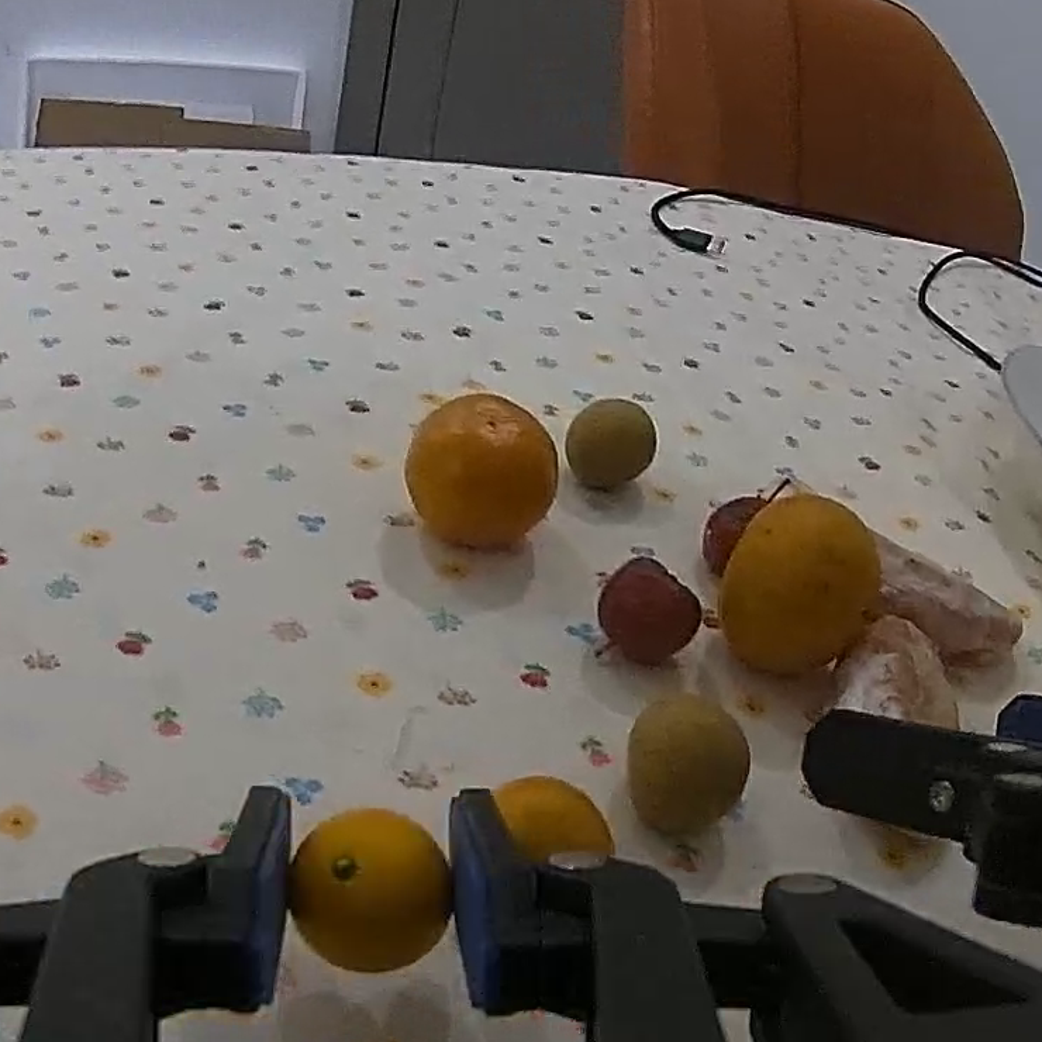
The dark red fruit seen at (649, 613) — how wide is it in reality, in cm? About 2 cm.
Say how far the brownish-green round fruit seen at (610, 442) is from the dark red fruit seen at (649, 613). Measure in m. About 0.07 m.
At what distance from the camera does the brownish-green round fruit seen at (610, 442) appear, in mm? About 291 mm.
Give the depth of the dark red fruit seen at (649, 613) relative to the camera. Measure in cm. About 23 cm.
